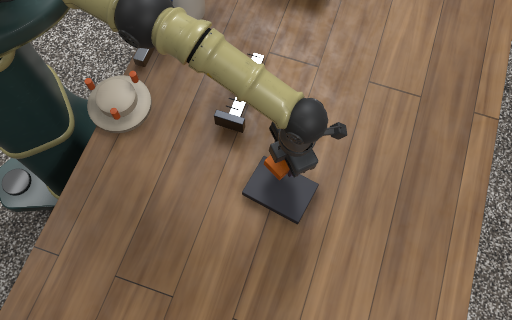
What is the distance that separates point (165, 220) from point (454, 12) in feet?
3.01

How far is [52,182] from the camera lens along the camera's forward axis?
1.50 meters

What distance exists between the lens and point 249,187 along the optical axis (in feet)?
3.33

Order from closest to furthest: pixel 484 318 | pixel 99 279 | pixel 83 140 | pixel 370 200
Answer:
1. pixel 99 279
2. pixel 370 200
3. pixel 83 140
4. pixel 484 318

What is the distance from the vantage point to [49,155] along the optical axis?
135.7 centimetres

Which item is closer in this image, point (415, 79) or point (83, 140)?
point (415, 79)

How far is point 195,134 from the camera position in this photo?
1.08 m

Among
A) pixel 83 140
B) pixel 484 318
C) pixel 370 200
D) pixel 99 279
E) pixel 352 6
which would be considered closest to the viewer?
pixel 99 279

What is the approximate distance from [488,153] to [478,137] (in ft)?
0.14

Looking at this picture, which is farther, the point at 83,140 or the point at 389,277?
the point at 83,140

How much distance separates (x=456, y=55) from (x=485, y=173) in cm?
31.9

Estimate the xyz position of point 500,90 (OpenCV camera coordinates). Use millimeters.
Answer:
(601, -171, 1137)

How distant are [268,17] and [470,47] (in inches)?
20.62

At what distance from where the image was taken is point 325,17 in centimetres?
121.3

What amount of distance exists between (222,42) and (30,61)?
63.3 centimetres

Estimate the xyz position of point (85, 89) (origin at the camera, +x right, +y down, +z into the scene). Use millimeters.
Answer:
(-772, -319, 2094)

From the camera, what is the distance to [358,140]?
1.08m

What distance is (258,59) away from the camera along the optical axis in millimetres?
1148

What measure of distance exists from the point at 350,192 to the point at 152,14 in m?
0.57

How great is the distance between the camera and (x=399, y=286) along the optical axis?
3.152ft

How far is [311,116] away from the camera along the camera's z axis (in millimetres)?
734

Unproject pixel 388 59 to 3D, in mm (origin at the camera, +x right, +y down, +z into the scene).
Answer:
(334, -254, 1167)

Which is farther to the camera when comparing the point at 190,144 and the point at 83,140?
the point at 83,140
